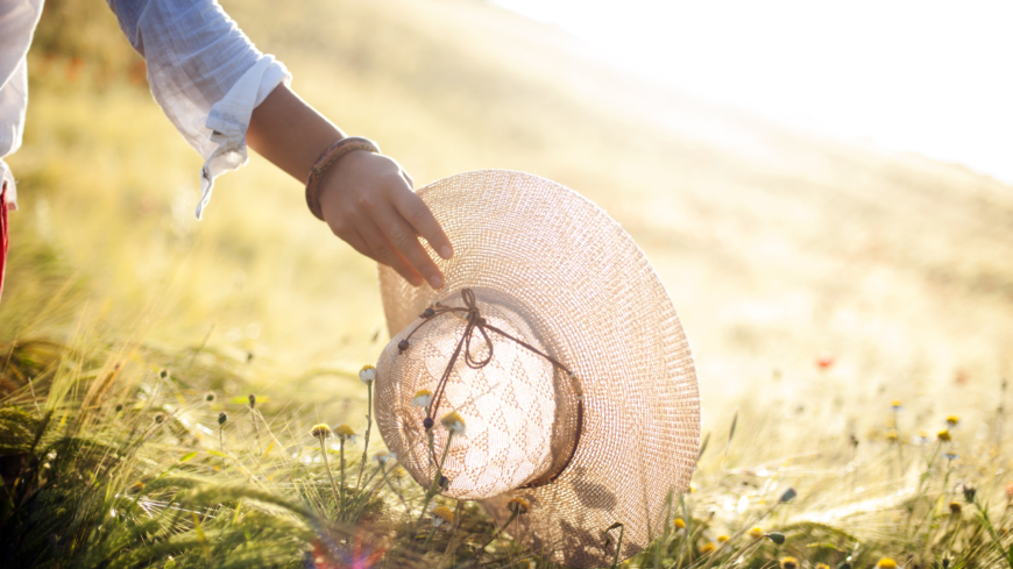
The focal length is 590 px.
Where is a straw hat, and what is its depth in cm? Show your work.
Position in the image: (543, 369)
Endpoints: (462, 173), (620, 557)
Size in pixels = sqrt((620 - 462)**2 + (557 - 173)**2) = 415 px
True size ~ 39.1 cm
Depth = focal length * true size / size in pixels = 590 * 39.1 / 415 = 55.6 cm
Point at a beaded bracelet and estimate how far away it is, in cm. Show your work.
Position in the image: (327, 163)
Endpoints: (306, 204), (358, 136)
Size in pixels = sqrt((358 - 306)**2 + (204 - 136)**2) = 86 px
True size ~ 7.8 cm
Depth = focal length * true size / size in pixels = 590 * 7.8 / 86 = 53.5 cm
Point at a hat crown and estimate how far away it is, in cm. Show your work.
Position in the image: (479, 397)
Endpoints: (413, 325), (537, 478)
Size in pixels = sqrt((537 - 413)**2 + (478 - 325)**2) = 197 px
True size ~ 18.4 cm
Depth = focal length * true size / size in pixels = 590 * 18.4 / 197 = 55.1 cm
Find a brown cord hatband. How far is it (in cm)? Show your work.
Position in the image: (481, 363)
Endpoints: (425, 310), (576, 447)
Size in pixels = sqrt((576 - 425)**2 + (447 - 310)**2) = 204 px
True size ~ 19.0 cm
Depth = focal length * true size / size in pixels = 590 * 19.0 / 204 = 55.0 cm
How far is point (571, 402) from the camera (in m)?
0.56
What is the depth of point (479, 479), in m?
0.56
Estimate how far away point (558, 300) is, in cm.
57.0
